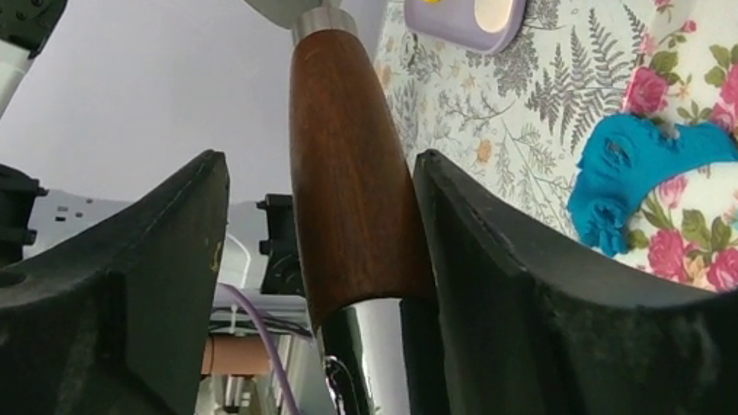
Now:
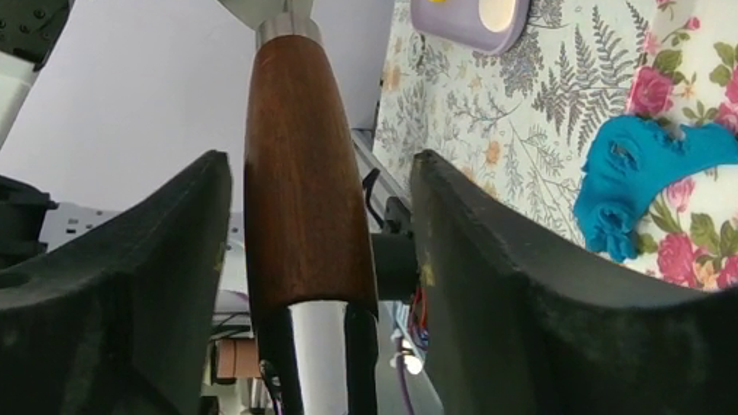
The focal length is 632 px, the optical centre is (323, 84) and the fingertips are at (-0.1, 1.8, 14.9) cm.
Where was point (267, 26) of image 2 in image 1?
[304, 20]
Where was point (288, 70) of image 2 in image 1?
[335, 64]
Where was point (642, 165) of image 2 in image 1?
[636, 162]
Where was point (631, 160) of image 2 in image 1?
[625, 158]
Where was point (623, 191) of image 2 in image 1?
[617, 188]
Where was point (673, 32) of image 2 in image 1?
[670, 34]
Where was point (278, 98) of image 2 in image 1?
[327, 92]
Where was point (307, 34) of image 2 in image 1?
[347, 28]
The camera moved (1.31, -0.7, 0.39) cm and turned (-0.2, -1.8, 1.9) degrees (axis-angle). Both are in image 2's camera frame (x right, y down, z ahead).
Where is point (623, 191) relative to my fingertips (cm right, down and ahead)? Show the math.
Match in image 1: (617, 188)
Lens distortion: small
Corrected for the turn = (617, 188) rotated by (0.2, 1.8, -1.9) degrees = (645, 177)
Shift in x = 645 − 623 = 22 px
Pixels from centre = 645 − 323 = 322 px
Depth = (focal length × move right − pixels from centre × move ahead) ÷ shift = (632 × 1.31 − 322 × 0.39) ÷ 22 = (827.92 − 125.58) ÷ 22 = 702.34 ÷ 22 = 31.9 cm
Right of the camera ≈ 15.3 cm
Down from the camera ≈ 5.5 cm
From the fingertips = (right, down, depth) − fingertips = (15.3, 5.5, 31.9) − (-0.1, 1.8, 14.9) = (15.4, 3.7, 17.0) cm
Is that point where the fingertips would close? no
